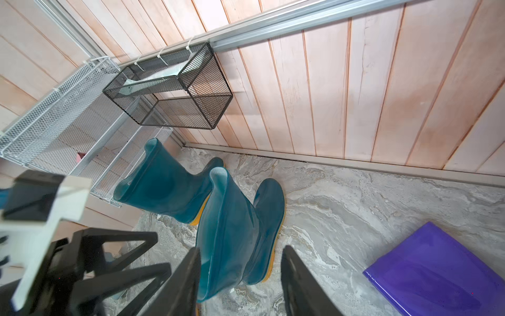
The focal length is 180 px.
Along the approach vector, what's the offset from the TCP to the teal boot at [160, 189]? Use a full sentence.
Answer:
The along-axis distance from the fingertips to the teal boot at [160, 189] works out to 11.7 in.
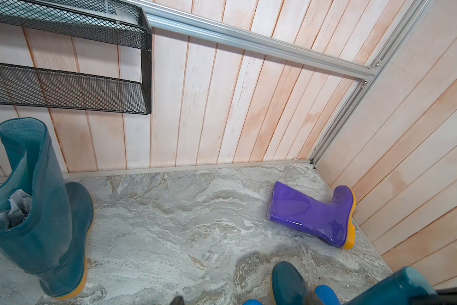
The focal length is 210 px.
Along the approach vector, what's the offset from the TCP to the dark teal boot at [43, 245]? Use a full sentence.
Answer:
The along-axis distance from the fingertips to the dark teal boot at [43, 245] works out to 5.0 in.
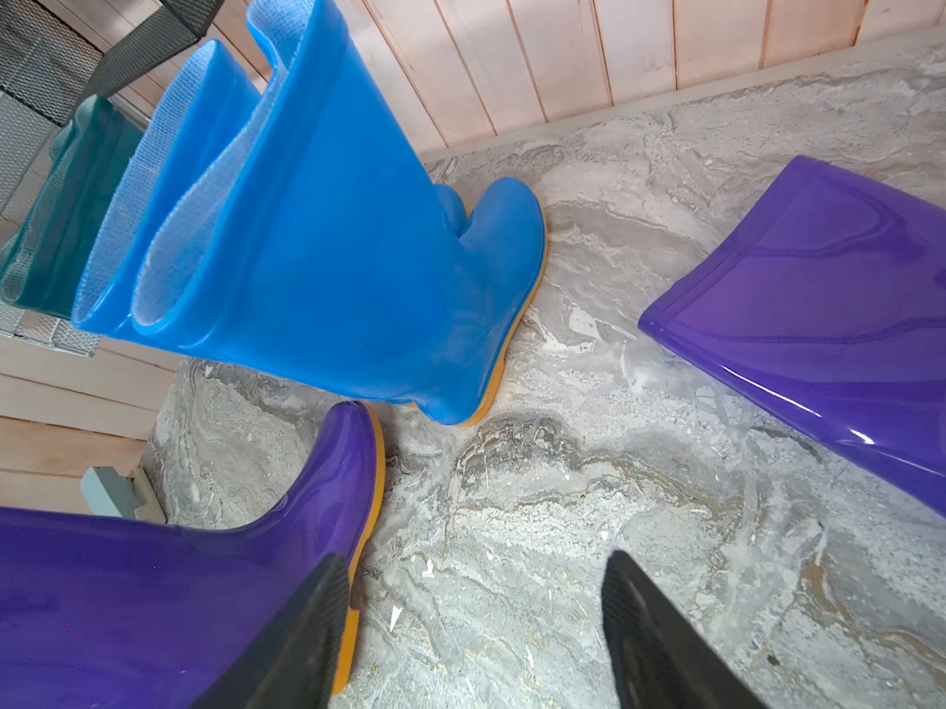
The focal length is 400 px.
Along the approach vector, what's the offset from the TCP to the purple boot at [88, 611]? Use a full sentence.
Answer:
The along-axis distance from the fingertips to the purple boot at [88, 611] works out to 2.7 in.
